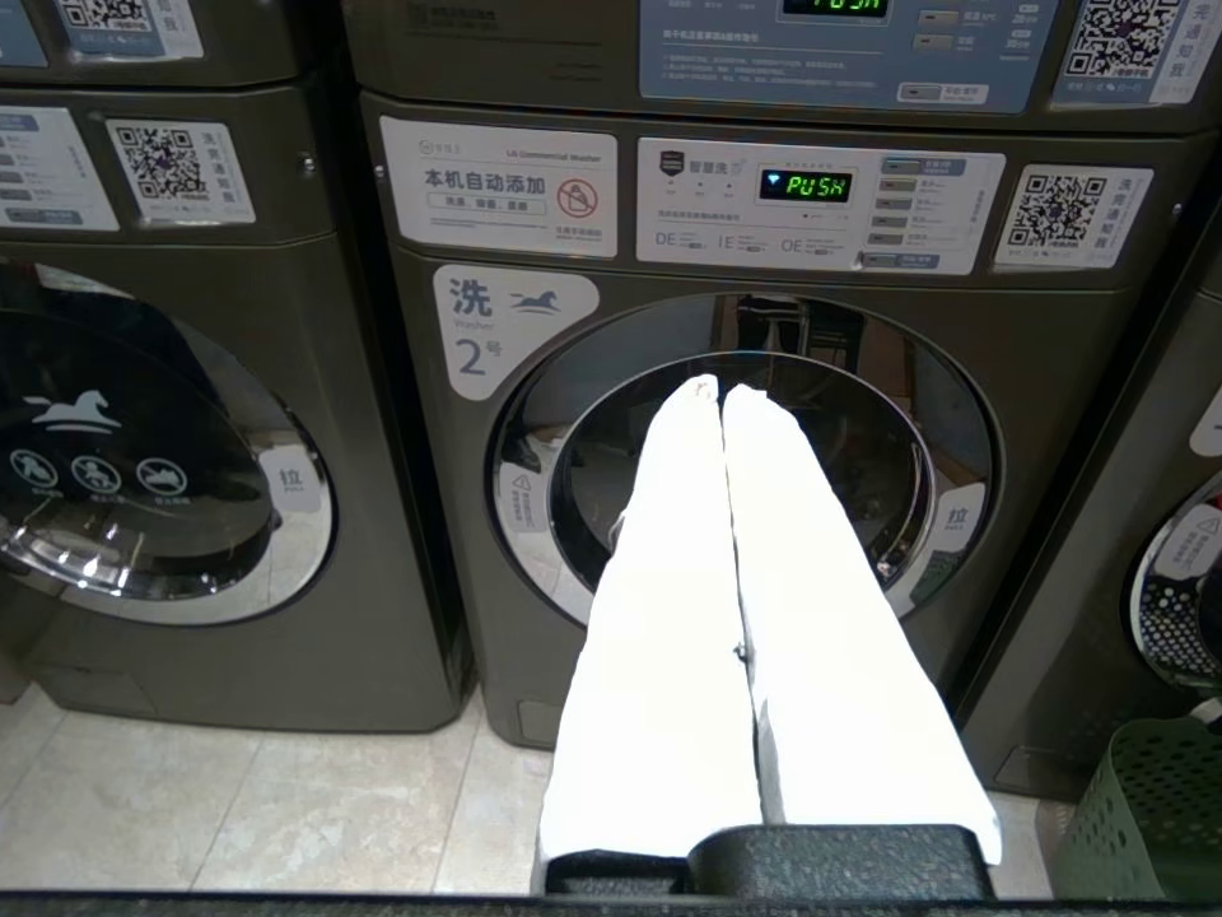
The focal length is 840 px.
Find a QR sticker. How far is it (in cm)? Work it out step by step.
Pixel: (1120, 42)
Opposite edges: (1073, 39), (1167, 39)
Apparent size = 1167 - 1073 = 94 px
Actual size ≈ 6.6 cm
Depth = focal length * actual size / apparent size = 840 * 6.6 / 94 = 59.0 cm
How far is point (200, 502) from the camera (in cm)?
98.4
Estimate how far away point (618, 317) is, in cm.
75.1
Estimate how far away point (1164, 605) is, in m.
0.929
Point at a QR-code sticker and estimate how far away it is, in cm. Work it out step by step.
Pixel: (176, 154)
Opposite edges: (182, 122), (182, 220)
Apparent size = 220 - 122 = 98 px
Actual size ≈ 8.3 cm
Depth = focal length * actual size / apparent size = 840 * 8.3 / 98 = 71.1 cm
